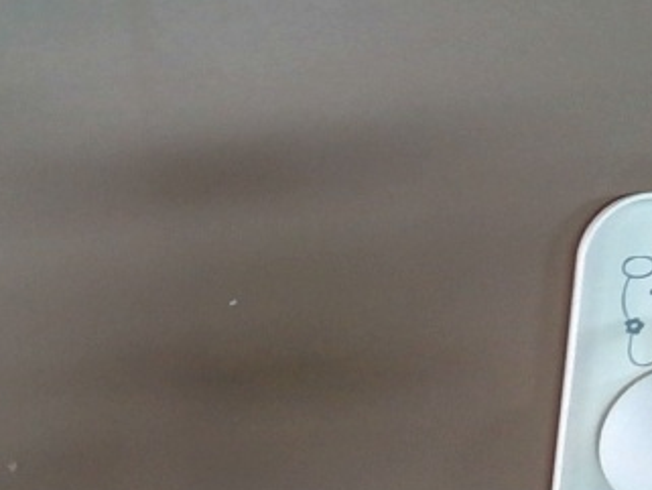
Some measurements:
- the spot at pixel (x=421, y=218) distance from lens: 40 centimeters
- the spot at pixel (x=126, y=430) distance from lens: 40 centimeters
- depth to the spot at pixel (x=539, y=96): 39 centimeters
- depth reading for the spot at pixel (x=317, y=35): 37 centimeters
